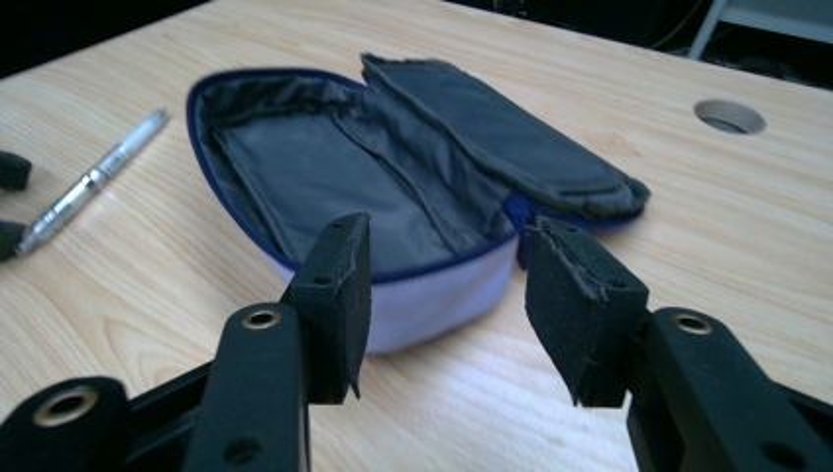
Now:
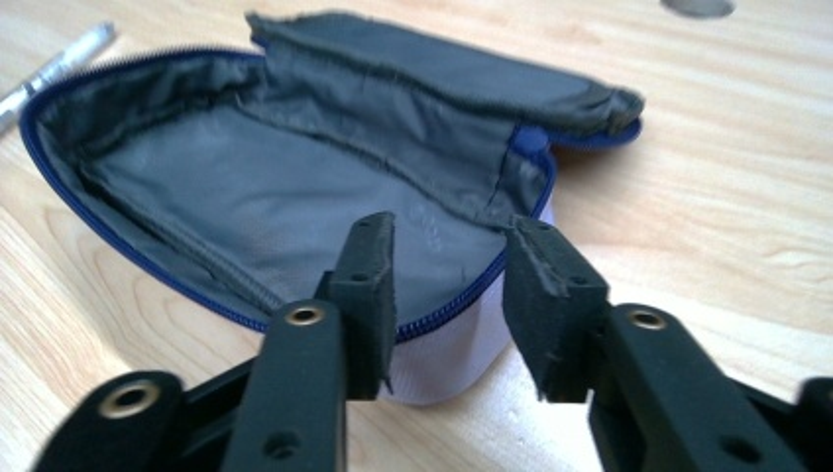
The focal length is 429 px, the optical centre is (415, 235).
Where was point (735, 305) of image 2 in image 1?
out of view
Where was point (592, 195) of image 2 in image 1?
hidden
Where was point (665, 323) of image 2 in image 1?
on the gripper
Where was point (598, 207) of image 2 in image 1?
hidden
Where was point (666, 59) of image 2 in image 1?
[705, 178]
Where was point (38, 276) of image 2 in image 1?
hidden
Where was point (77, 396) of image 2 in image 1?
out of view
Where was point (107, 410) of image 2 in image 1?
on the gripper
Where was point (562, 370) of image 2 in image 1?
on the gripper
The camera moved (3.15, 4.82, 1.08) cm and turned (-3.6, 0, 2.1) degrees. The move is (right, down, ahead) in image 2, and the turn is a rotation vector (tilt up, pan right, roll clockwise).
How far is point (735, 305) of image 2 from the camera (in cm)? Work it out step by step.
Same point in image 1: out of view, so can't triangulate
Estimated depth ≈ 16.2 cm
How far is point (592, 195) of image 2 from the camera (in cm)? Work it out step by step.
Same point in image 1: hidden, so can't triangulate
Estimated depth ≈ 19.9 cm
